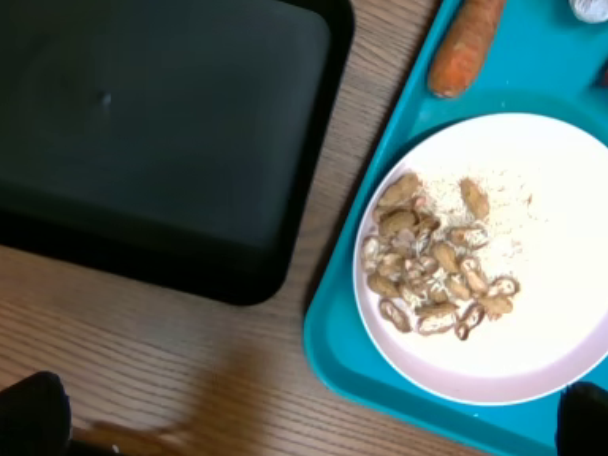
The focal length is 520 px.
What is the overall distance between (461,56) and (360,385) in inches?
8.55

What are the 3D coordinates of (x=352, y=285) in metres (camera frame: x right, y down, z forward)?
(0.032, 0.038, 0.336)

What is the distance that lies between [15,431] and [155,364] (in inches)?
10.85

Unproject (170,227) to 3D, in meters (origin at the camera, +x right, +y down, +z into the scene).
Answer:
(-0.084, -0.001, 0.324)

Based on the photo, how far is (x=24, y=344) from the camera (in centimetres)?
33.9

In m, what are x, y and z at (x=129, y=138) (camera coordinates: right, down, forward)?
(-0.106, -0.054, 0.313)

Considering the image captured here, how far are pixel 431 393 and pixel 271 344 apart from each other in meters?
0.12

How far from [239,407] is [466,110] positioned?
9.64 inches

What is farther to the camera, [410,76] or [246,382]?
[246,382]

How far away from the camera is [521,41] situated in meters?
0.31

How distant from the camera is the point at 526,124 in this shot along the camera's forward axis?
305 mm

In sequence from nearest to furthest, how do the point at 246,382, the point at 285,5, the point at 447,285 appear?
1. the point at 285,5
2. the point at 447,285
3. the point at 246,382

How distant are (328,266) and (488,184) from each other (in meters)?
0.11

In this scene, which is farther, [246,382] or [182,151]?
[246,382]

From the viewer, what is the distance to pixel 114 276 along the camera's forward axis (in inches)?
13.08

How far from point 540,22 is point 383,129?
0.11m

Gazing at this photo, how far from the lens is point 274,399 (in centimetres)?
35.1

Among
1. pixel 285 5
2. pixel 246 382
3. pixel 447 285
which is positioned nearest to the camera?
pixel 285 5

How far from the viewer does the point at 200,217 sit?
32.4 cm

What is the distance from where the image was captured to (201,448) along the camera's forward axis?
357 millimetres

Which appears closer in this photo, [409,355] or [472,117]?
[472,117]

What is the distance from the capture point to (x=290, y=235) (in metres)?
0.32

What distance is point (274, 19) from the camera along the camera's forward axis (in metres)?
0.30
